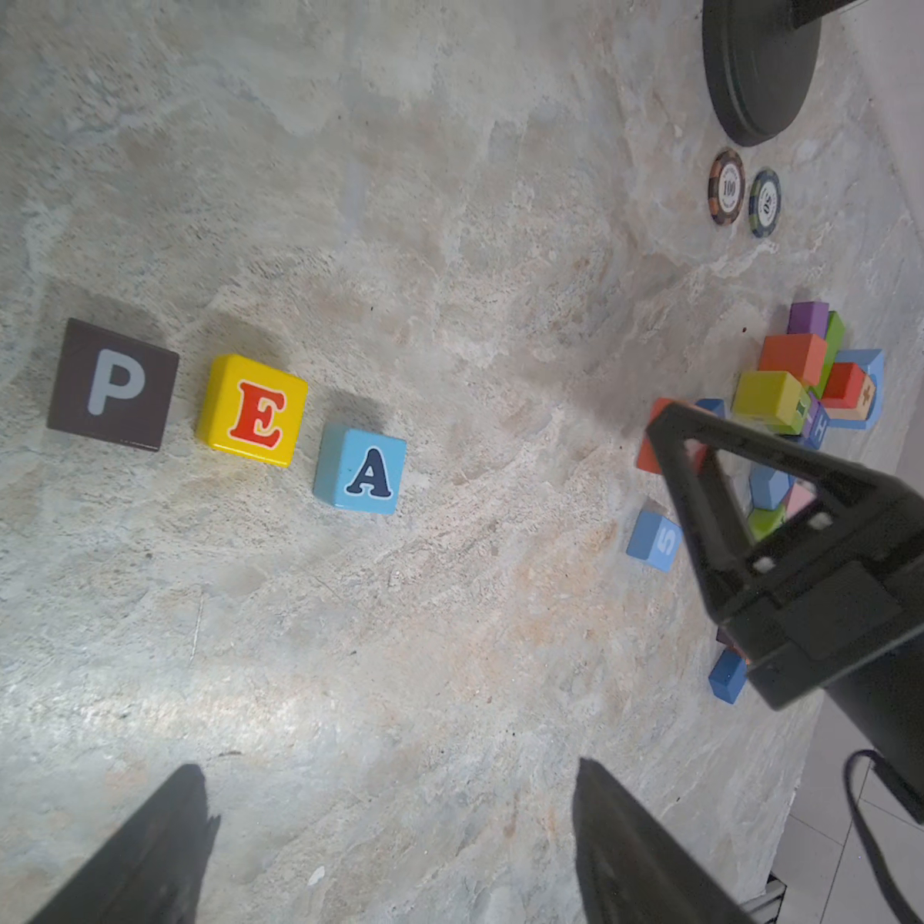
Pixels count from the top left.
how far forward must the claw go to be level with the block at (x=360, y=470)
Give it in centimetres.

11.3

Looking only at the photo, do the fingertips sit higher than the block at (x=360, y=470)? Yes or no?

no

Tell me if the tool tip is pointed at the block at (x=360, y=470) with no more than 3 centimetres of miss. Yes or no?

yes

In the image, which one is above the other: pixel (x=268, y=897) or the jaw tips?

the jaw tips

